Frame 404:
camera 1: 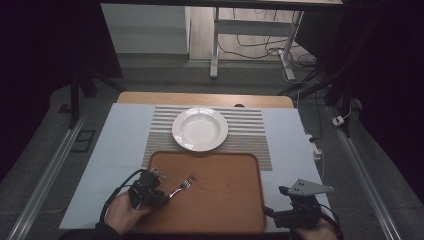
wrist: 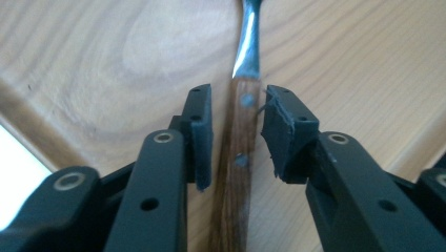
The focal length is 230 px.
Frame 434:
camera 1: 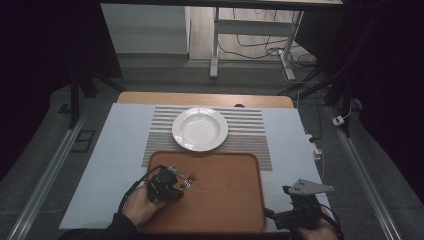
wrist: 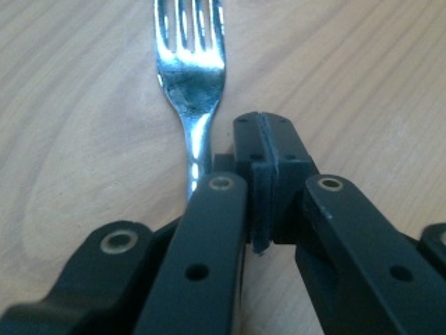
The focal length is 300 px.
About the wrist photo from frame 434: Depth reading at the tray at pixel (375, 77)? 11.8cm
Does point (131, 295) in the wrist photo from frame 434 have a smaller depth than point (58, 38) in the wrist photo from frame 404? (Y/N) Y
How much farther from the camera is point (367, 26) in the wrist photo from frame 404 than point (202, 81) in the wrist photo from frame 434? 2.2cm
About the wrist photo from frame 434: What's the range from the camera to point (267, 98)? 11.1cm
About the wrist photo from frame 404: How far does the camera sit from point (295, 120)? 7.6cm
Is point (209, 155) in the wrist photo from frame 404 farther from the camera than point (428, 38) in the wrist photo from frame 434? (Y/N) N
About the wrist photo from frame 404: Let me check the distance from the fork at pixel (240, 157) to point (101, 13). 9.1cm
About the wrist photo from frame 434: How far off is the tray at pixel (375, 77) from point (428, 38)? 3.2cm
